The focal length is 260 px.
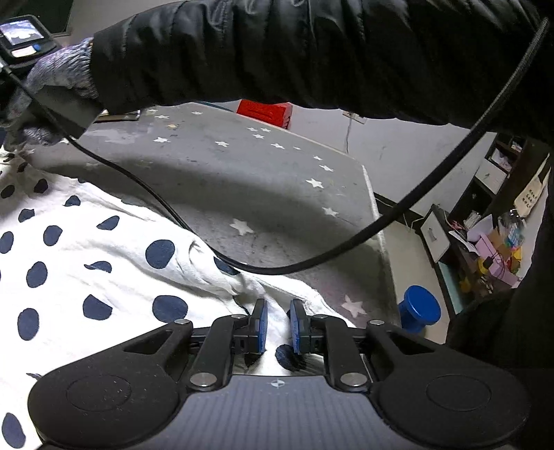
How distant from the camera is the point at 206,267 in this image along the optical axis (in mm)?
154

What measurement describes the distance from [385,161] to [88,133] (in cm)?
188.5

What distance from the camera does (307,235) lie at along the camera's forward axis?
254 mm

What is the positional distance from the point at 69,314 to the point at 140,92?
0.17m

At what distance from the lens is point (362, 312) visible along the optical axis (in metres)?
0.20

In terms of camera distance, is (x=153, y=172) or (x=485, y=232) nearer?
(x=153, y=172)

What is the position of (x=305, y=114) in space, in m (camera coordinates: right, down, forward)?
(0.179, -0.886, 1.617)

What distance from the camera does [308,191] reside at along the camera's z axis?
12.93 inches

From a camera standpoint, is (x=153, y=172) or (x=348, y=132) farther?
(x=348, y=132)

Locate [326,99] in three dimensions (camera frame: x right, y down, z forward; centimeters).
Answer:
(3.9, -12.0, 19.0)

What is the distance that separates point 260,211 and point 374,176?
5.950 feet

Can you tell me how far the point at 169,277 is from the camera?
0.15 m

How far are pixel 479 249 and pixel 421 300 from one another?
101.1cm

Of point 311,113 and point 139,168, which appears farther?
point 311,113

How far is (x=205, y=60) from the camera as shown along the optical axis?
0.16 meters

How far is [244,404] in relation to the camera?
51 millimetres

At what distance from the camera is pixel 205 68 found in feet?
0.53

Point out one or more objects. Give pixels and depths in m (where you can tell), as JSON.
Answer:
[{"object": "black cable", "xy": [346, 249]}, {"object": "grey star carpet", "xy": [242, 180], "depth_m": 0.299}]
